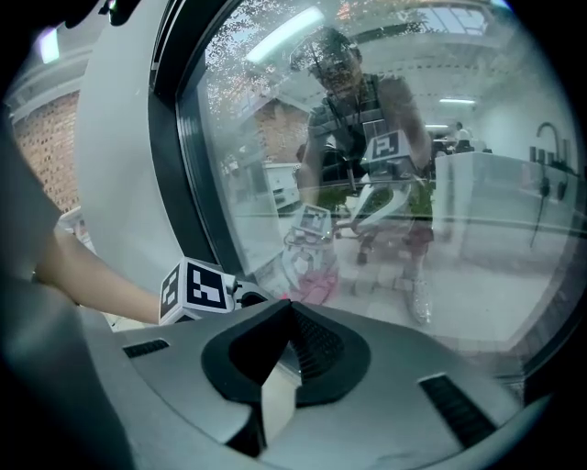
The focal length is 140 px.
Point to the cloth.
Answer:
(315, 286)

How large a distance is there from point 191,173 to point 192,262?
0.387 metres

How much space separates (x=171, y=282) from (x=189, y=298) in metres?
0.044

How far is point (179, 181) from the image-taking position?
35.2cm

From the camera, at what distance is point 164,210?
0.341 metres

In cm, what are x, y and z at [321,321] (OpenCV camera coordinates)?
(1.8, 5.2, 7.1)

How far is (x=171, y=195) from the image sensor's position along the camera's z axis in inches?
13.54

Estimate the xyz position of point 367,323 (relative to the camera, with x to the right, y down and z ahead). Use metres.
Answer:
(0.042, 0.051, 0.062)

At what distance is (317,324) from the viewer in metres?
0.071

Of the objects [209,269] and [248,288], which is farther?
[248,288]

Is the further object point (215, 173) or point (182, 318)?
point (215, 173)

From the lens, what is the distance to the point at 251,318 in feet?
0.237

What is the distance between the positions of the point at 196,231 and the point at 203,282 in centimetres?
36.8

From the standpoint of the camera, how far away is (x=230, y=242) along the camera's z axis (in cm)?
51.7

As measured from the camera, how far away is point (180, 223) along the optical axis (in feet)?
1.237

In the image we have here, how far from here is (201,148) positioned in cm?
37.9

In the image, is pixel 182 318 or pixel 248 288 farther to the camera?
pixel 248 288

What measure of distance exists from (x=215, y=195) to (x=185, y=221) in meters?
0.138
